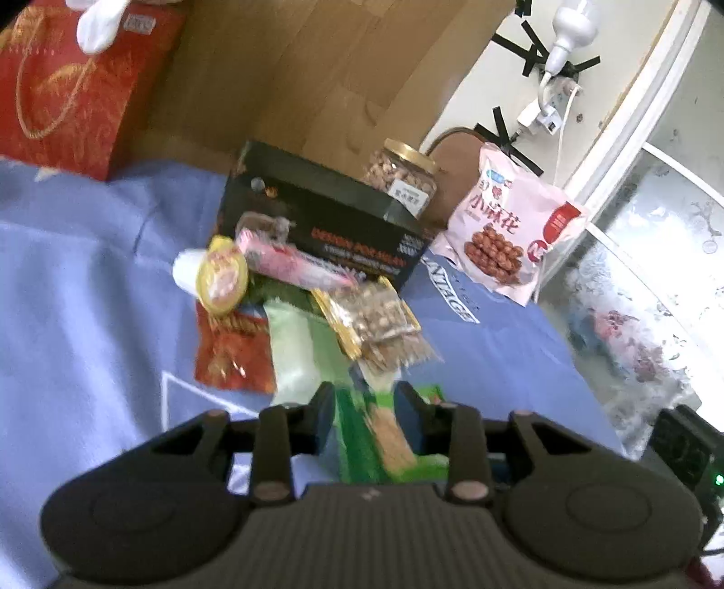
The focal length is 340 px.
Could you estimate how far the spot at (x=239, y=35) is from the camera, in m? 0.297 meters
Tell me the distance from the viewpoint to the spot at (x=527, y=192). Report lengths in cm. 51.2 centimeters
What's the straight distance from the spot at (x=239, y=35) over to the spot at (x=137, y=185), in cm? 23.4 centimeters
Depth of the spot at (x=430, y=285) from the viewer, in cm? 46.8 centimeters
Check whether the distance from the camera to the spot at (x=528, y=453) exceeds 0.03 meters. Yes
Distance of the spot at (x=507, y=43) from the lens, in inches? 15.9 inches
